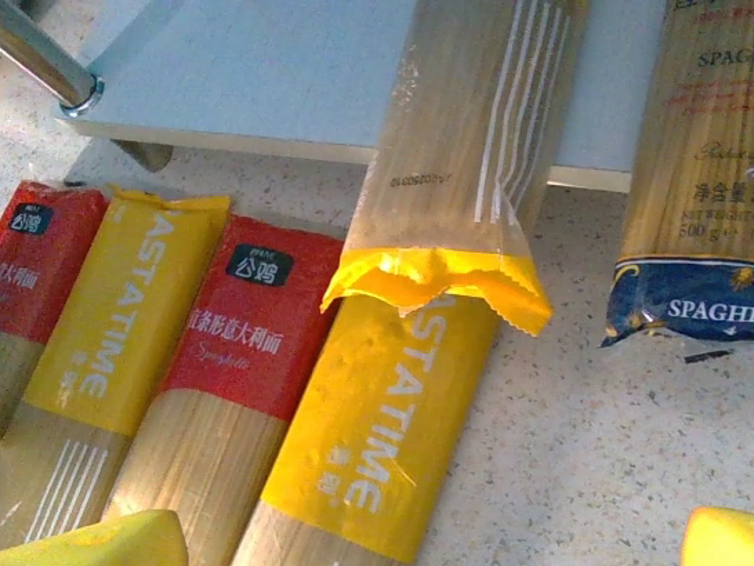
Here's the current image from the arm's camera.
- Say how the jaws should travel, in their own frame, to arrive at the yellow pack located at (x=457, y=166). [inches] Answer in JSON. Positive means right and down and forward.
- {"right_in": 0.4, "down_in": -1.6, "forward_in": 5.6}
